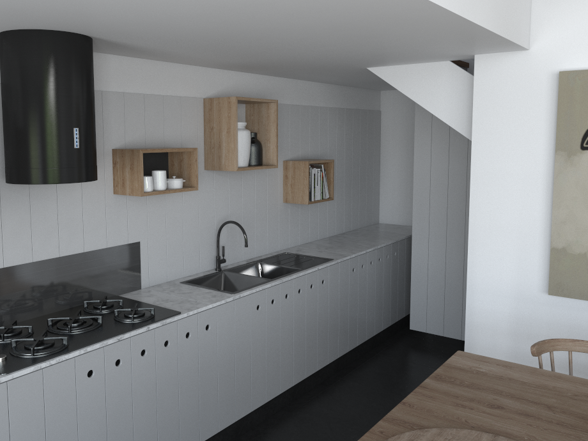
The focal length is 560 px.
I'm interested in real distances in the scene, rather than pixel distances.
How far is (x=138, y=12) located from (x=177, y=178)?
1.39 m

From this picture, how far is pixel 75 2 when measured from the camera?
1.90 metres

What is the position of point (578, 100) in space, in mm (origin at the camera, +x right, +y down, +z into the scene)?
(1490, -630, 3013)

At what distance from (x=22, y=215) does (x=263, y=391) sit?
184cm

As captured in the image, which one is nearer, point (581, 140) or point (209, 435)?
point (581, 140)

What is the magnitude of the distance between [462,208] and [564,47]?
1.85 m

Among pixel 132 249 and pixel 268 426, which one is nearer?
pixel 132 249

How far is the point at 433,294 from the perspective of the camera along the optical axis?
496 centimetres

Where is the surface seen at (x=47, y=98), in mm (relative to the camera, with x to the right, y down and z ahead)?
(-1087, -536, 2420)

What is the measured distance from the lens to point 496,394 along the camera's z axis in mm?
2111

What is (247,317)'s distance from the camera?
3.44m

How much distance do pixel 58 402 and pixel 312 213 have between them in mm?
2974

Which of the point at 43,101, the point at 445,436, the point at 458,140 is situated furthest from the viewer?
the point at 458,140

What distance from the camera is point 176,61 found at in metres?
3.43

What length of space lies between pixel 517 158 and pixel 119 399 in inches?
98.2

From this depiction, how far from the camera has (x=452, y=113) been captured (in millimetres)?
3620

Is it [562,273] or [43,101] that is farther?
[562,273]

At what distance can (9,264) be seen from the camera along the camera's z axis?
2.74 metres

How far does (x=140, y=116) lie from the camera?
10.9 ft

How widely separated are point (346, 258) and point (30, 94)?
2678 millimetres

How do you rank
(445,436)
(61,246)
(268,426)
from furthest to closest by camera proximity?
(268,426), (61,246), (445,436)

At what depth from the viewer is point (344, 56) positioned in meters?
3.33

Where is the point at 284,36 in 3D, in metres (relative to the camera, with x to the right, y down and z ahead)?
(-0.05, -0.87, 2.64)
